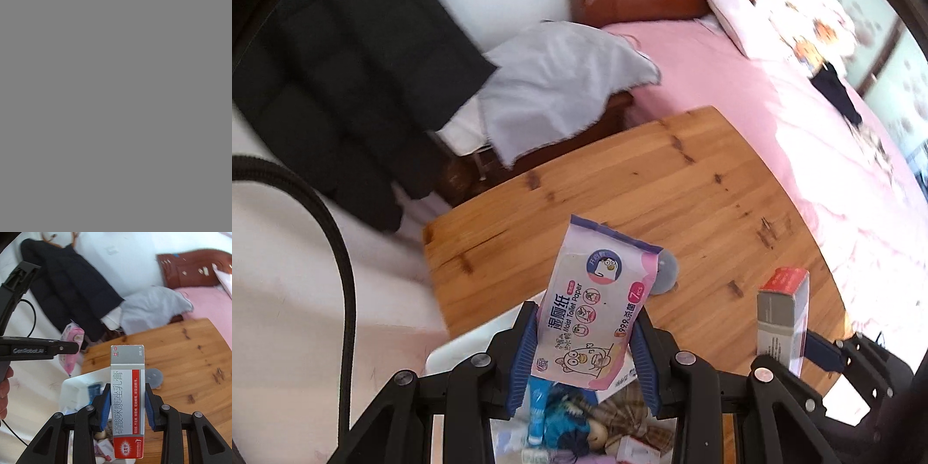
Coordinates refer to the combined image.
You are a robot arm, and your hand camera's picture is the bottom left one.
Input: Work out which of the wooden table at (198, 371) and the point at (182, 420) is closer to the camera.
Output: The point at (182, 420) is nearer the lens.
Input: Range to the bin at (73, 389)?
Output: About 41.3cm from the camera.
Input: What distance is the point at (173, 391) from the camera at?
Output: Close to 28.4cm.
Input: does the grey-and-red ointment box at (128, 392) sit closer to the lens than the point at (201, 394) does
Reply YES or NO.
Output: YES
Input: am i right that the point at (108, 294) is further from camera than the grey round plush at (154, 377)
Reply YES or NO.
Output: YES
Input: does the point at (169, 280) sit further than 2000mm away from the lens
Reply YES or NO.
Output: NO
